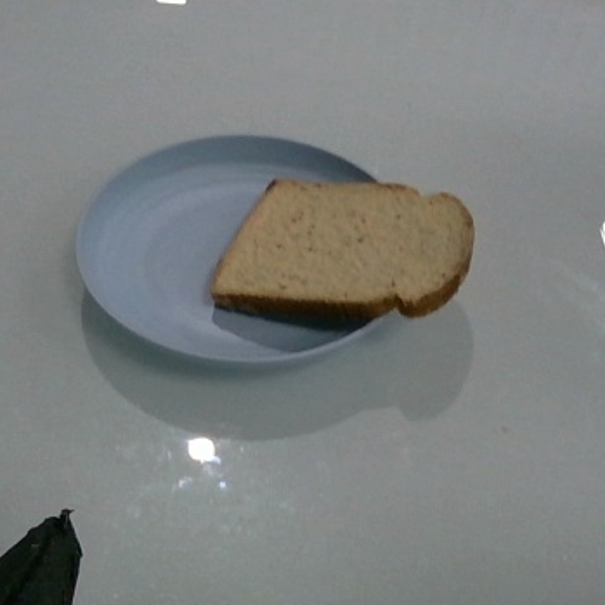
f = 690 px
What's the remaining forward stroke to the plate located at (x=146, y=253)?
Looks like 0.319m.

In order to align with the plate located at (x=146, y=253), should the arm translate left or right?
I'd say left.

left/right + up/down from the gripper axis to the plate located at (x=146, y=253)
It's 0.087m to the left and 0.085m down.

